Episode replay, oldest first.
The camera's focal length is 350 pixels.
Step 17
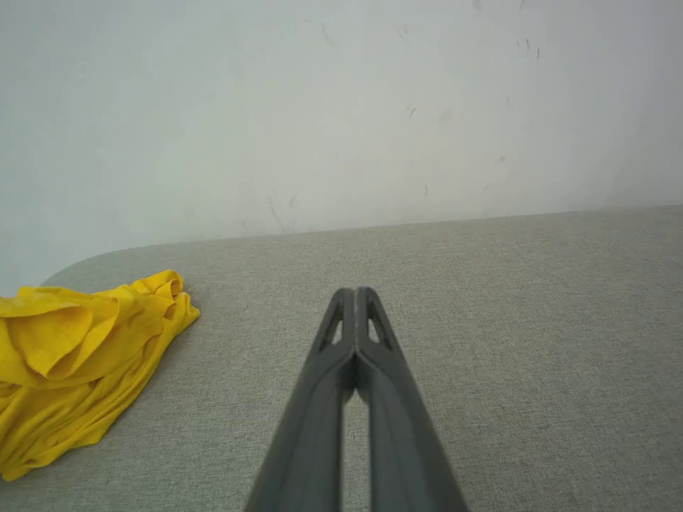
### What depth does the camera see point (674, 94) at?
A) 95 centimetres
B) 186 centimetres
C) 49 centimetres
C)

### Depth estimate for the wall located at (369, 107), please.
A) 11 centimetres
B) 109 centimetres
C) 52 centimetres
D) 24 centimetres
C)

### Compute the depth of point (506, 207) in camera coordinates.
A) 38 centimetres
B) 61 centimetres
B)

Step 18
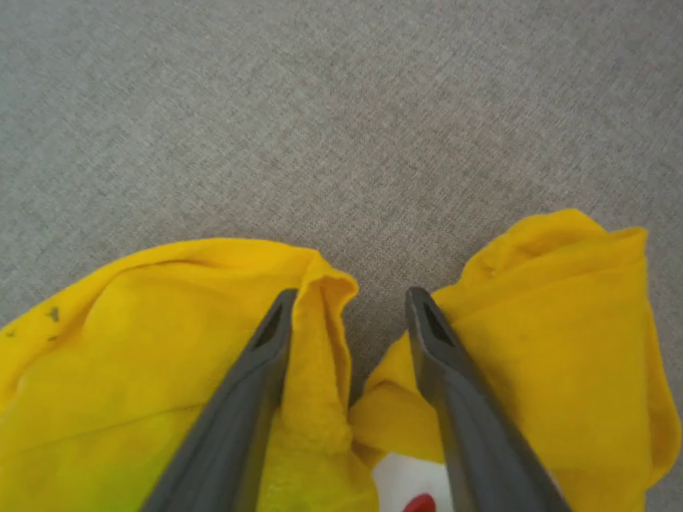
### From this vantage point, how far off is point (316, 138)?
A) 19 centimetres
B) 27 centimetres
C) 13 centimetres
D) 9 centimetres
C)

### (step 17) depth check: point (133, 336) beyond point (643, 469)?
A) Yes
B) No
A)

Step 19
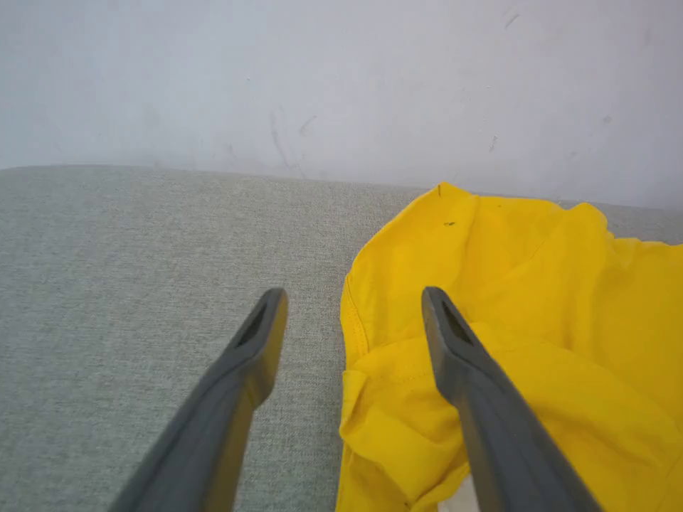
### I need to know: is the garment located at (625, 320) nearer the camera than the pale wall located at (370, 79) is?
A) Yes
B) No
A)

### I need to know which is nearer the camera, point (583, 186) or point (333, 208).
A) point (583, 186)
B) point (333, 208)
B)

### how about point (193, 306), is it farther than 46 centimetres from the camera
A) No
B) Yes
A)

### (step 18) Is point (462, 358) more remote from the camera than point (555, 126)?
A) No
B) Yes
A)

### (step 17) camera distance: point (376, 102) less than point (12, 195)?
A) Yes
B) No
A)

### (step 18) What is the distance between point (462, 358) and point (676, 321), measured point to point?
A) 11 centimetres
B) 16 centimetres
A)

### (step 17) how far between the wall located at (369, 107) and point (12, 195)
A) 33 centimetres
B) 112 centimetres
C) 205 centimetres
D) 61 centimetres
D)

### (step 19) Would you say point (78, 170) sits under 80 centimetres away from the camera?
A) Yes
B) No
A)

